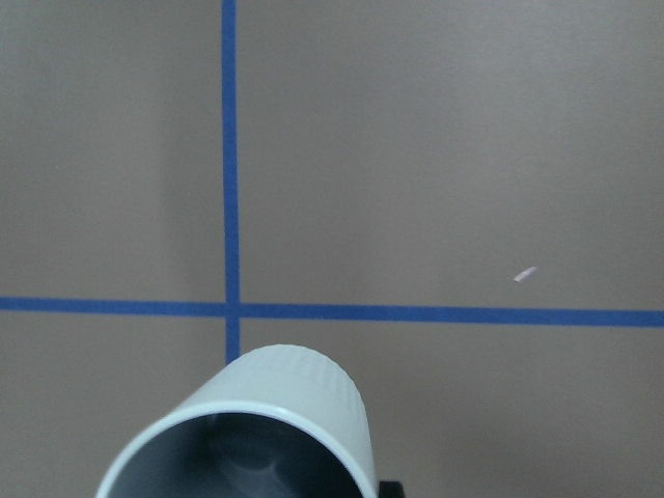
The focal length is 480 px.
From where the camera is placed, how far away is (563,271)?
11.66 inches

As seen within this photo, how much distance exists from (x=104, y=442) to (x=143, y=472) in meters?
0.24

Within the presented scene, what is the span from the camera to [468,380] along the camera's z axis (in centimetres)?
30.4

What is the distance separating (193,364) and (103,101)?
0.20m

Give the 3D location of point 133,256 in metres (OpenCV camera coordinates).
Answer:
(-0.140, 0.007, 0.335)

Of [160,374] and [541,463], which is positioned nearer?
[541,463]

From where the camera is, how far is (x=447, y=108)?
0.30 metres

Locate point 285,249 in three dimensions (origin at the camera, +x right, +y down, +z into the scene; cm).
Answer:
(-3.2, 0.1, 32.0)

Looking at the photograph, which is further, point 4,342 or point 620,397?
point 4,342

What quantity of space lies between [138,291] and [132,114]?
123mm

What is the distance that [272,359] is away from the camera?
6.29 inches

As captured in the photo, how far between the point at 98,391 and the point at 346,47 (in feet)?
0.96

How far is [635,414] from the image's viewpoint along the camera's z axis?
0.29 meters

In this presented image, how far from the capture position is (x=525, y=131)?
11.76 inches

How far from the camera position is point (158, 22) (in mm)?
332

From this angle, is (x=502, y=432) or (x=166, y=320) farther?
(x=166, y=320)

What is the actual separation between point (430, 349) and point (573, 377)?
0.09 meters

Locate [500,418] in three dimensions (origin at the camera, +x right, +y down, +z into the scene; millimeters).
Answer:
(105, 108, 301)

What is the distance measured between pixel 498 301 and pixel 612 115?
13.3cm

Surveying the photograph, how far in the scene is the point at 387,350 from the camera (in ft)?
1.02

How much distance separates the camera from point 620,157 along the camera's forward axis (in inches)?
11.46
